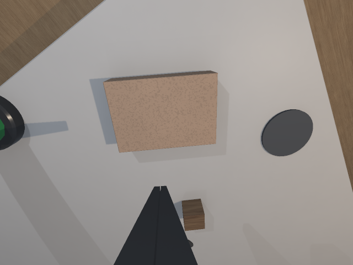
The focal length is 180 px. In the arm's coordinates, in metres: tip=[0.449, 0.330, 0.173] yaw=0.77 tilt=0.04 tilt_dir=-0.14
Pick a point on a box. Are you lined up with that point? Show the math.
Box: pixel (163, 110)
Where the gripper would land: (162, 120)
Gap right in the image ≈ 0.003 m
Gap up in the image ≈ 0.016 m
Image right, in the arm's axes = (cos(yaw), sin(yaw)) = (cos(0.77), sin(0.77)) = (0.718, 0.696)
Image up, in the arm's axes = (-sin(yaw), cos(yaw)) = (-0.696, 0.718)
Move = gap right * image right + gap up * image up = 0.003 * (0.718, 0.696) + 0.016 * (-0.696, 0.718) = (-0.009, 0.014) m
New position = tip + move = (0.449, 0.330) + (-0.009, 0.014) = (0.440, 0.344) m
Length of the move = sqrt((-0.009)^2 + 0.014^2) = 0.017 m
Lined up (within 0.02 m)? 0.017 < 0.02, so yes
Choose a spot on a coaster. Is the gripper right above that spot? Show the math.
Coaster: pixel (287, 132)
Where the gripper would land: (162, 120)
Gap right in the image ≈ 0.215 m
Gap up in the image ≈ -0.048 m
Image right, in the arm's axes = (cos(yaw), sin(yaw)) = (cos(0.77), sin(0.77)) = (0.718, 0.696)
Image up, in the arm's axes = (-sin(yaw), cos(yaw)) = (-0.696, 0.718)
Move = gap right * image right + gap up * image up = 0.215 * (0.718, 0.696) + (-0.048) * (-0.696, 0.718) = (0.188, 0.115) m
New position = tip + move = (0.449, 0.330) + (0.188, 0.115) = (0.637, 0.445) m
Length of the move = sqrt(0.188^2 + 0.115^2) = 0.220 m
Lined up (within 0.02 m)? 0.220 >= 0.02, so no
